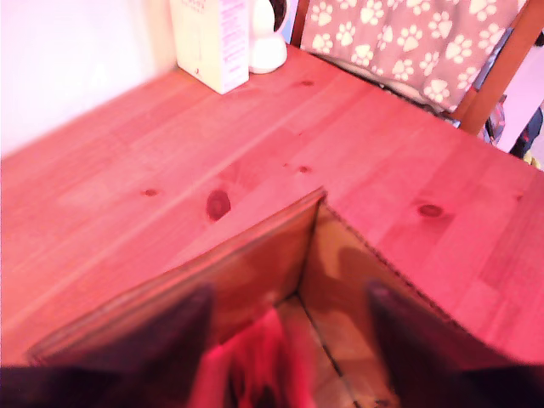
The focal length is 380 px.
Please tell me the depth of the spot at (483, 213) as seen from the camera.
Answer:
Roughly 42.5 cm.
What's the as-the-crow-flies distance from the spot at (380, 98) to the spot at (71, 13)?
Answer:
They're about 39.4 cm apart.
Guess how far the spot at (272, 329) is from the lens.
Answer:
Looks like 32.1 cm.
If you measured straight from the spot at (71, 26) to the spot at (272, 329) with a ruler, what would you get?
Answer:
Just about 38.5 cm.
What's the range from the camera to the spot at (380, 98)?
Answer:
The spot at (380, 98) sits about 54.5 cm away.
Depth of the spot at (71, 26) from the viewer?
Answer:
Close to 42.1 cm.
